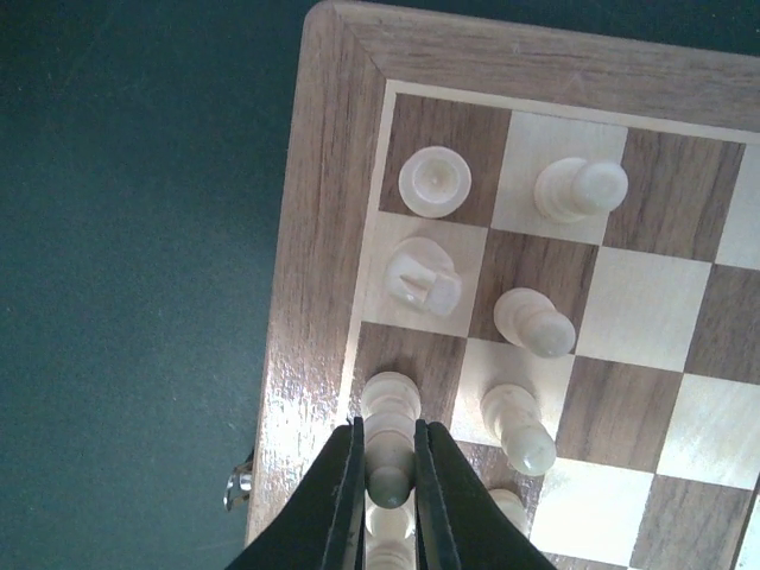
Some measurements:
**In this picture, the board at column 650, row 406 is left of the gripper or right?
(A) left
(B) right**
B

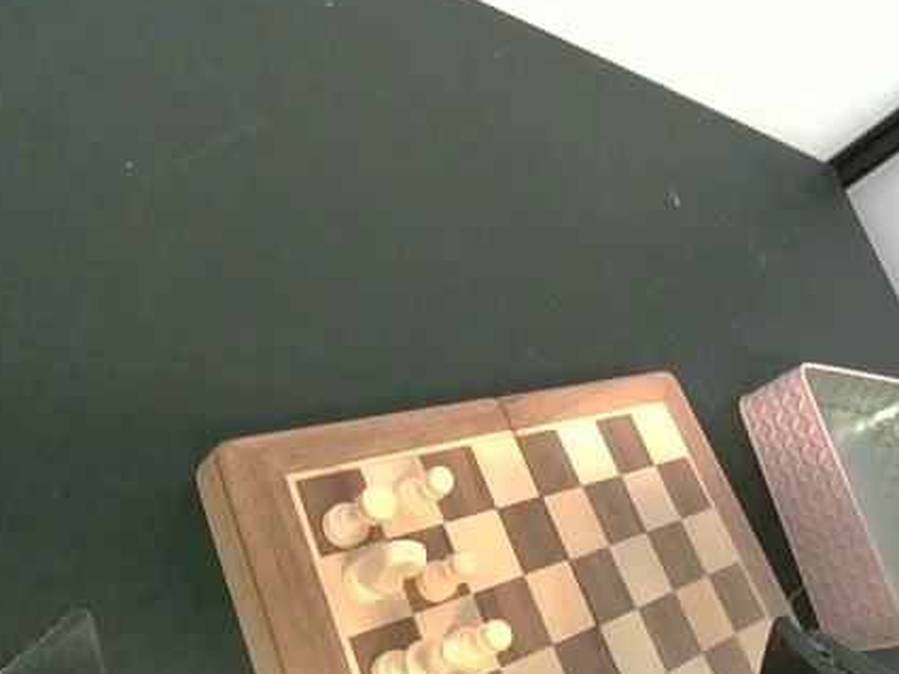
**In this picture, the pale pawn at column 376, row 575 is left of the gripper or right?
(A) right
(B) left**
B

